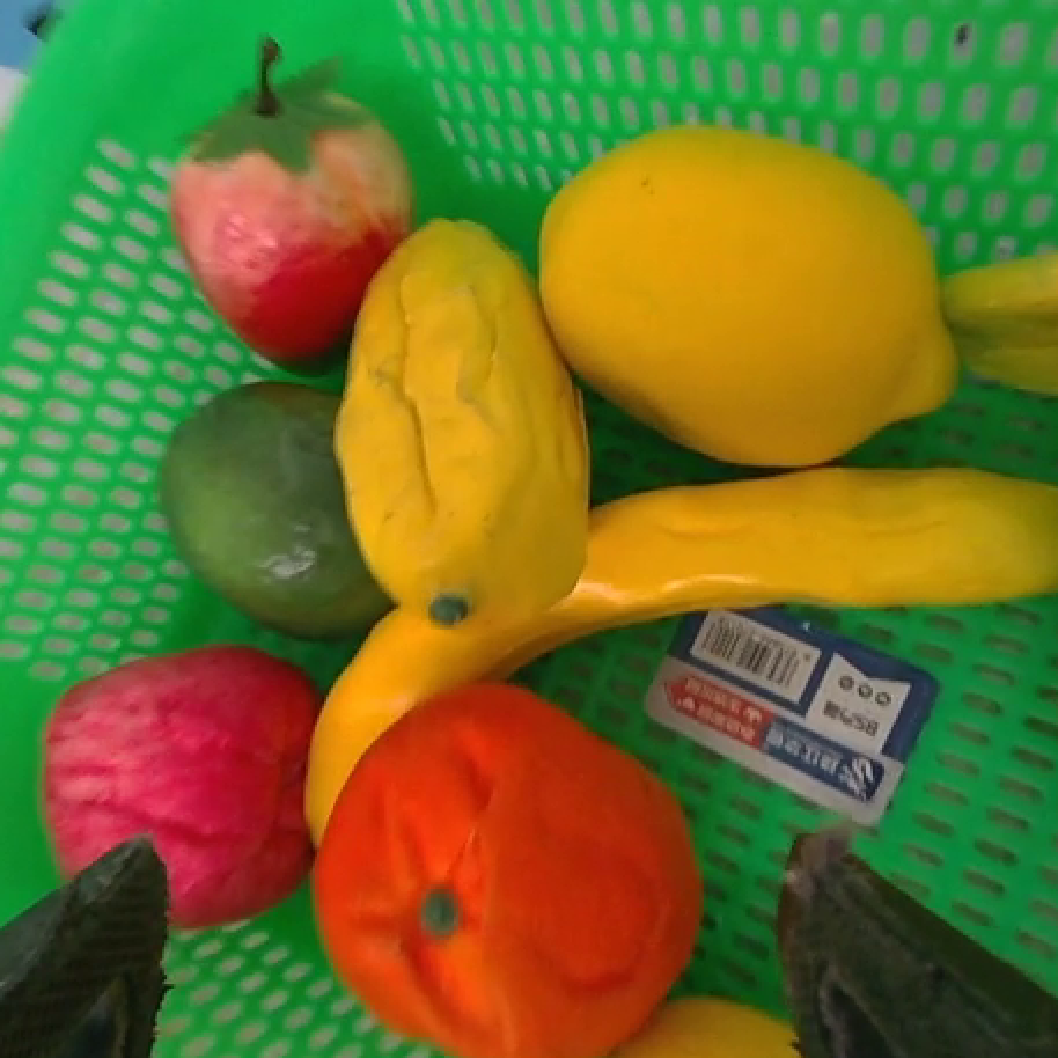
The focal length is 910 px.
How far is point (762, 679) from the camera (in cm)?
20.1
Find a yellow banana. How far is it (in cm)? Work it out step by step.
Position in the image: (832, 533)
Opposite edges: (319, 719), (1029, 482)
Size in the image = √((1029 − 319)² + (719 − 482)²) = 749 px
Physical size ≈ 14.8 cm
Distance from the camera = focal length × physical size / size in the image = 910 × 14.8 / 749 = 18.0 cm
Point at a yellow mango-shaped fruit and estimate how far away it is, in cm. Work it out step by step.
Position in the image: (739, 288)
Opposite edges: (558, 341), (928, 249)
Size in the image = √((928 − 558)² + (341 − 249)²) = 381 px
Physical size ≈ 6.9 cm
Distance from the camera = focal length × physical size / size in the image = 910 × 6.9 / 381 = 16.5 cm
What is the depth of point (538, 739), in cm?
16.4
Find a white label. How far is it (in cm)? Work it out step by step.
Position in the image: (739, 647)
Opposite edges: (702, 629), (809, 678)
Size in the image = √((809 − 702)² + (678 − 629)²) = 118 px
Physical size ≈ 2.5 cm
Distance from the camera = focal length × physical size / size in the image = 910 × 2.5 / 118 = 19.3 cm
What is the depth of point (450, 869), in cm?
15.0
